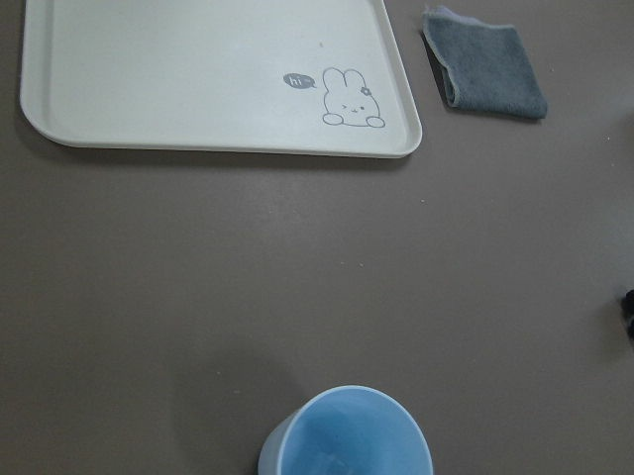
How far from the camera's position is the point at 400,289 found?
35.9cm

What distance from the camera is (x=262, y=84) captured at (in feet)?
1.29

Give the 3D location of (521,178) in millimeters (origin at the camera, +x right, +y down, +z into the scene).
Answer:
(203, -61, 459)

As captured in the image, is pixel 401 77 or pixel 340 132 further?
pixel 401 77

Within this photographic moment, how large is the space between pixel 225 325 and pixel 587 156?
0.44 meters

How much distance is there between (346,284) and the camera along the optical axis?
34.4 cm

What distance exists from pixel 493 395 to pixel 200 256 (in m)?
0.24

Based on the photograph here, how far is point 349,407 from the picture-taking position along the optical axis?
0.866 feet

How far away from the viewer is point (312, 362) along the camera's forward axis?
31.2cm

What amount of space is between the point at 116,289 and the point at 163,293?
28mm

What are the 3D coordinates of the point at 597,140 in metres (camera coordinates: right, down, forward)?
(0.324, -0.116, 0.531)

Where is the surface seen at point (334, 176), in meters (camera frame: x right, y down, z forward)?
(0.014, -0.053, 0.382)

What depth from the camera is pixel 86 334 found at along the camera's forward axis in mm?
273

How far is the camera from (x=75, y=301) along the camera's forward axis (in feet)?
0.91

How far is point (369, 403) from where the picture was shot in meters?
0.25

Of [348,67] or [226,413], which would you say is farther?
[348,67]

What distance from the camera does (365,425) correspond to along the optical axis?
269 mm

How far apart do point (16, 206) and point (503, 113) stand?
1.465ft

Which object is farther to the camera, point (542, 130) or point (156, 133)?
point (542, 130)

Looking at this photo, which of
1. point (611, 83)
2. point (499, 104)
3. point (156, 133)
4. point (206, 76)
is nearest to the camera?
point (156, 133)

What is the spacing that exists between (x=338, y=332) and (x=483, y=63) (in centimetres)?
35.1

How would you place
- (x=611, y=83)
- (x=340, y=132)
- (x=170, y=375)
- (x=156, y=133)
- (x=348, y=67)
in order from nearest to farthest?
(x=170, y=375)
(x=156, y=133)
(x=340, y=132)
(x=348, y=67)
(x=611, y=83)

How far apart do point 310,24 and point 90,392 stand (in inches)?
14.48
